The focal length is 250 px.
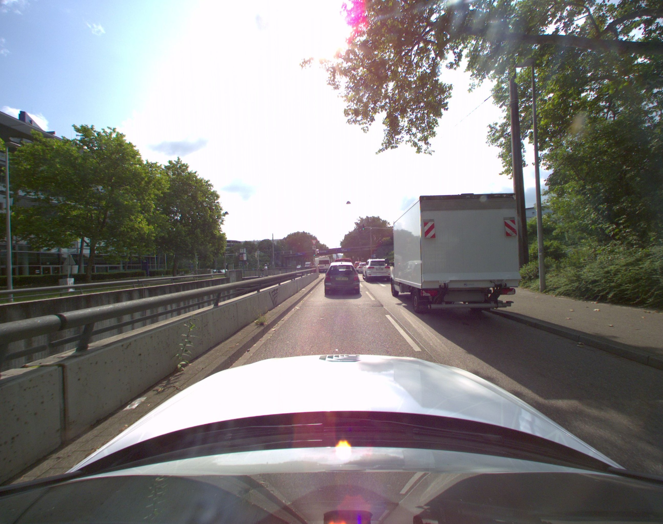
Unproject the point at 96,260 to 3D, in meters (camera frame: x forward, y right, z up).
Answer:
(25.01, -24.20, 0.05)

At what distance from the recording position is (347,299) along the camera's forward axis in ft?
33.8

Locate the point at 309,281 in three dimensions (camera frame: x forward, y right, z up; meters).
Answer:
(17.11, -1.82, -1.43)

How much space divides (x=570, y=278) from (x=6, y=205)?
61.5 metres

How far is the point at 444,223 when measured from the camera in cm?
654

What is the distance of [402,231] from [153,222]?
30.2 meters

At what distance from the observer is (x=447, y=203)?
6563mm

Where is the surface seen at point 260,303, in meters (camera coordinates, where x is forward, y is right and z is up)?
(6.66, -2.03, -1.13)

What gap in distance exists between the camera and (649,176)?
697 cm

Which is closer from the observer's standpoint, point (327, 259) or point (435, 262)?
point (435, 262)

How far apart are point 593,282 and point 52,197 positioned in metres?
39.6

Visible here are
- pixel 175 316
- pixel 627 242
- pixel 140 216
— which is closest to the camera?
pixel 175 316

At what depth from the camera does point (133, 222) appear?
23.4m

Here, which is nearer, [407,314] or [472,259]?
[472,259]

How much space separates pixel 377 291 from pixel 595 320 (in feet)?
27.5

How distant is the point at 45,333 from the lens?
8.33 meters

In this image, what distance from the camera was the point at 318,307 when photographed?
8.67 metres

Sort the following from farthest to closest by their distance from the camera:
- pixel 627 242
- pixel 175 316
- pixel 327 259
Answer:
1. pixel 327 259
2. pixel 627 242
3. pixel 175 316

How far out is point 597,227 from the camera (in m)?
8.15

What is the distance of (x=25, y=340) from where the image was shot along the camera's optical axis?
25.7ft

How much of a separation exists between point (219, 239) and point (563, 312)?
135ft

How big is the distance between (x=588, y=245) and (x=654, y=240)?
2.96m

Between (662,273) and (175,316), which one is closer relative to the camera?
(175,316)
